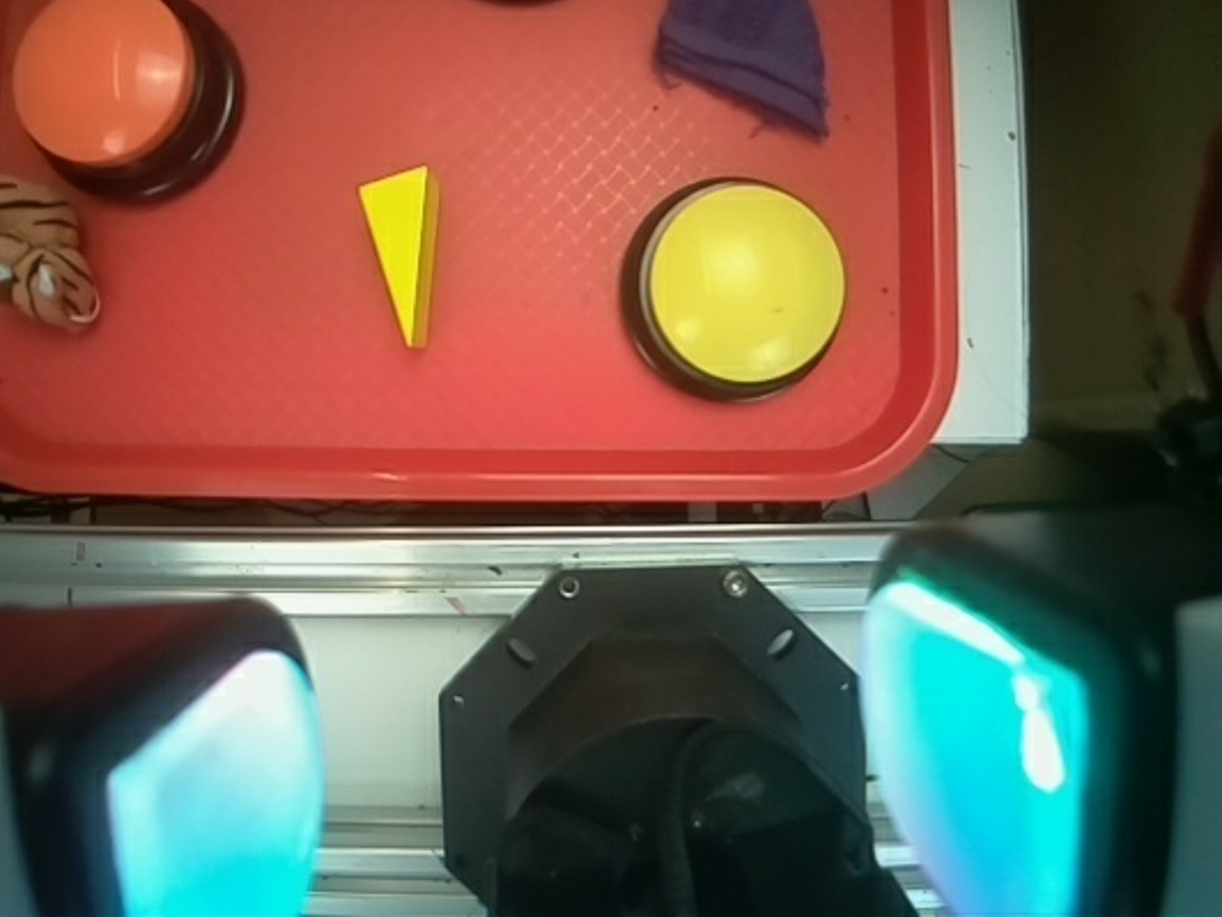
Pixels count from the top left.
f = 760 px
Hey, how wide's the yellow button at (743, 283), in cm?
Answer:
7.1 cm
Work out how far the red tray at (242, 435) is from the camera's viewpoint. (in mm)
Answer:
288 mm
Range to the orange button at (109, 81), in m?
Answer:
0.262 m
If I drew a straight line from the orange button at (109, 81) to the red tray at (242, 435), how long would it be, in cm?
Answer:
13.8 cm
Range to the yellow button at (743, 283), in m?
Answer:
0.262 m
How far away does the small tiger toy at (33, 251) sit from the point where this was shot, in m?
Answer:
0.261 m
